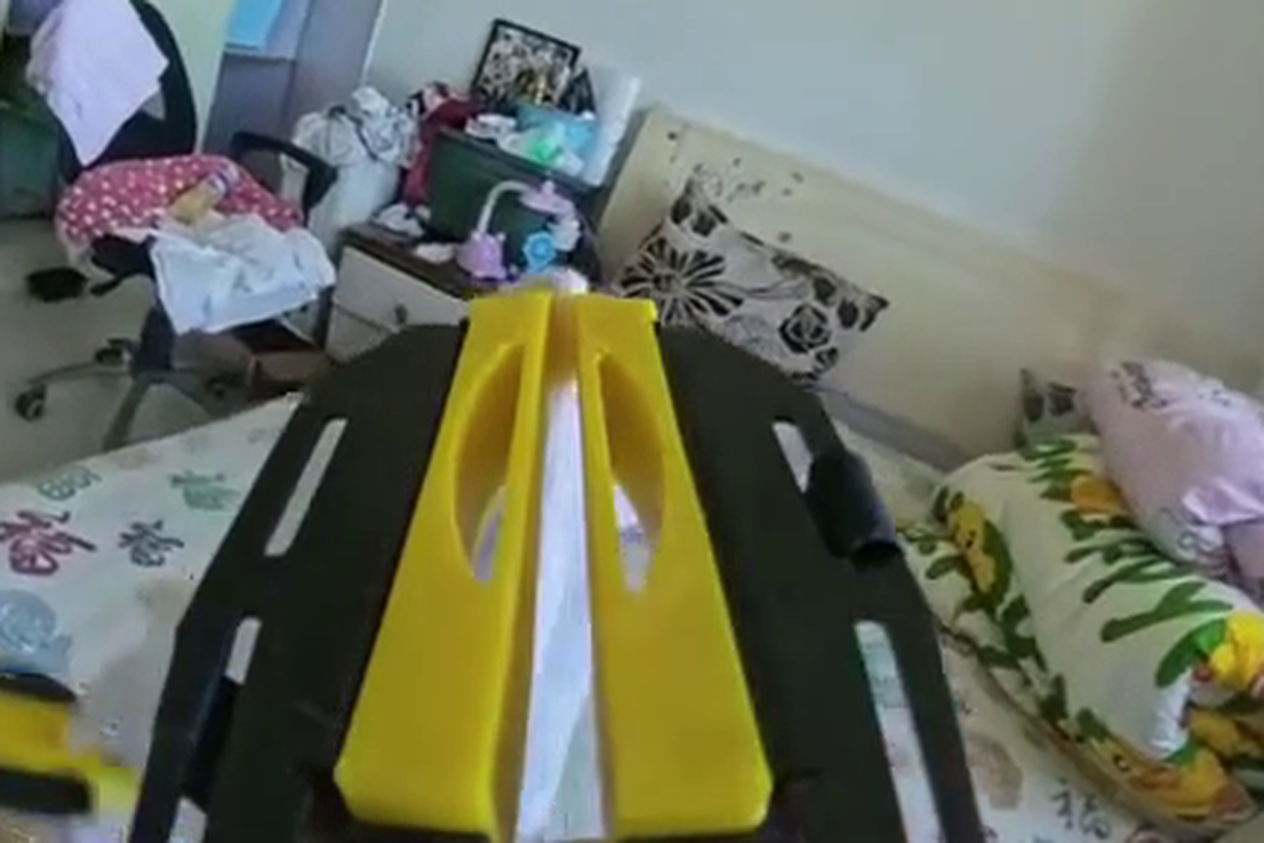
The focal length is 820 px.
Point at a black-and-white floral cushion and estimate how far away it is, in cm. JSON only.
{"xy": [709, 273], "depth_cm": 192.5}
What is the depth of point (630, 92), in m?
2.246
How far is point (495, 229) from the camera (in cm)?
208.2
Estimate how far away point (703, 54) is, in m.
2.169
